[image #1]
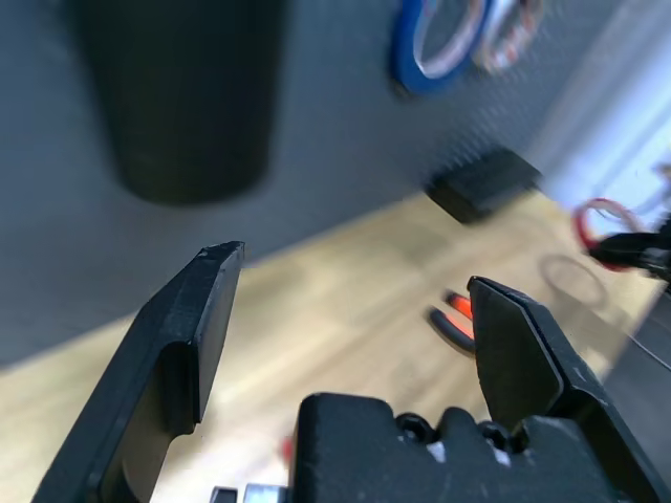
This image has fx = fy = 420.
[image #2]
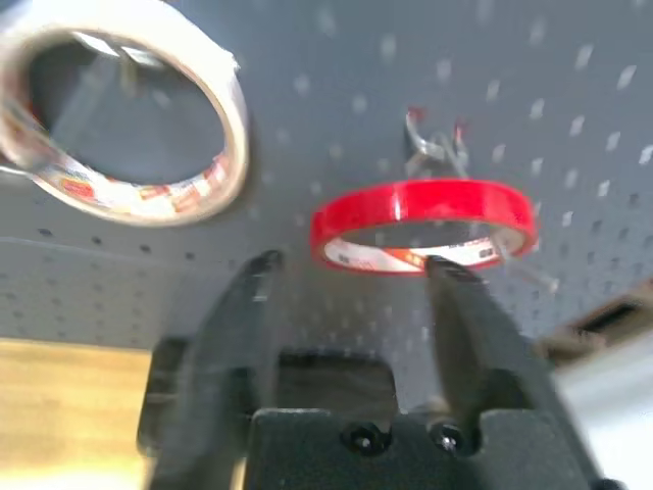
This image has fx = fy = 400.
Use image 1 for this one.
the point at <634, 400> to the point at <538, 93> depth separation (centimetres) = 49.5
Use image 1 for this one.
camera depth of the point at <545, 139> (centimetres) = 73.8
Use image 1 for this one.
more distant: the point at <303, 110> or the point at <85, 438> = point at <303, 110>
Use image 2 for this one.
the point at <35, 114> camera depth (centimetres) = 15.2
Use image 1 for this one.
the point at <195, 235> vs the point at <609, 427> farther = point at <195, 235>
